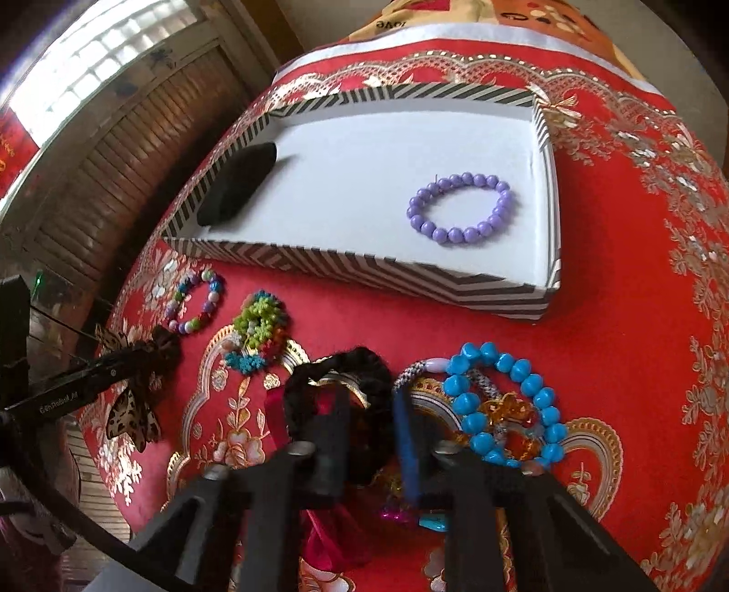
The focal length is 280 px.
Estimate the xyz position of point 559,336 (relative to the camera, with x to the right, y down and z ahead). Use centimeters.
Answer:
(10.1, 0.7, 12.2)

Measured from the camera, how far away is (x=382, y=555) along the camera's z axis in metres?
0.106

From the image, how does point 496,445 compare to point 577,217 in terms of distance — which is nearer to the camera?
point 496,445

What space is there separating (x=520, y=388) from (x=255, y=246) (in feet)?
0.549

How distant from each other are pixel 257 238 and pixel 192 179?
298 mm

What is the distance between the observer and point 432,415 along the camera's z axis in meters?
0.128

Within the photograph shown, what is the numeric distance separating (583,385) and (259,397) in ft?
0.603

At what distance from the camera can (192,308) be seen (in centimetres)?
21.6

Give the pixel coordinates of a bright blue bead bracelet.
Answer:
[505, 401]

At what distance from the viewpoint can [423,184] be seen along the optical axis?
18.5cm

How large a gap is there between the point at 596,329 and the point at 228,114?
79.2 cm

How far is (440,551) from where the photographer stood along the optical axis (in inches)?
3.91

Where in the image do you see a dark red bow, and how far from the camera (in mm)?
(334,540), 92 mm

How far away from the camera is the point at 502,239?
0.149 metres

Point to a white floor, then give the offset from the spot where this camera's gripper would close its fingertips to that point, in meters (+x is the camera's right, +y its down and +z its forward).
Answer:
(334,197), offset (-0.027, -0.136, 0.078)

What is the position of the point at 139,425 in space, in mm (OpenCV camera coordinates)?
(-196, 89, 172)

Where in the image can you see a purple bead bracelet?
[459, 207]

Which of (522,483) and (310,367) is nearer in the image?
(522,483)

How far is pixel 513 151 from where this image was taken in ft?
0.578

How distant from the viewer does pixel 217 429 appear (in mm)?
162

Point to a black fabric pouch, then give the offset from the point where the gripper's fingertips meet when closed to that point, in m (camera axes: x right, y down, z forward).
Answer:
(237, 187), offset (-0.128, -0.169, 0.102)

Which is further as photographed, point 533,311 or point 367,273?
point 367,273
